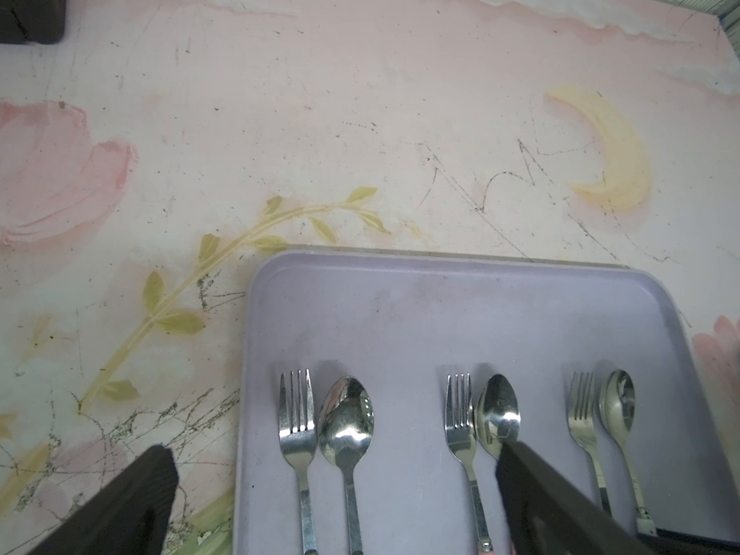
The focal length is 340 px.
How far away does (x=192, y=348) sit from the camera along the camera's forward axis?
8.49 inches

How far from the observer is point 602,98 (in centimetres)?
43.1

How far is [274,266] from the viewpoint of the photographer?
243 millimetres

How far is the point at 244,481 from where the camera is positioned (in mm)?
201

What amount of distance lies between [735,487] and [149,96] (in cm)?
55.9

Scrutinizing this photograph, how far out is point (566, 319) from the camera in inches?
12.36

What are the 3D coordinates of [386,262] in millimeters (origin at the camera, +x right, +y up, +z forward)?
(12, 12, 274)

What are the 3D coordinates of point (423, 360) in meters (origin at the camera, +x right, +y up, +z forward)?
(0.038, -0.058, 0.262)

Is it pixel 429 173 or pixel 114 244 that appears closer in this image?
pixel 114 244

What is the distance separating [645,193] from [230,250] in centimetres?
43.5

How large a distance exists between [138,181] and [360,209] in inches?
6.69

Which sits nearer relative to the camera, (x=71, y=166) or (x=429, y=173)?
(x=71, y=166)

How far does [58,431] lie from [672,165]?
61.9 cm

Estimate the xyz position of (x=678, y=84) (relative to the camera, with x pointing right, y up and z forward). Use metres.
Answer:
(0.407, 0.242, 0.492)

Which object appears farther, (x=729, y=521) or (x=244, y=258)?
(x=729, y=521)

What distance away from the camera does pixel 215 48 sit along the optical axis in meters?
0.29

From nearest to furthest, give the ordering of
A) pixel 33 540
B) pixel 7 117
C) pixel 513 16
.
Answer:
pixel 33 540, pixel 7 117, pixel 513 16

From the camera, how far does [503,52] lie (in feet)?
1.32

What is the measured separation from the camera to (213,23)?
0.29 m

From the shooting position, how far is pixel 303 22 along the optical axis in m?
0.33

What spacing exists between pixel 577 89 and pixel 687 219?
0.590 feet

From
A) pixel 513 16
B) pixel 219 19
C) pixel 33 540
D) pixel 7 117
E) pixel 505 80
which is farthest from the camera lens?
pixel 513 16

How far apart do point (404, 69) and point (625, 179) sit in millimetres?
265
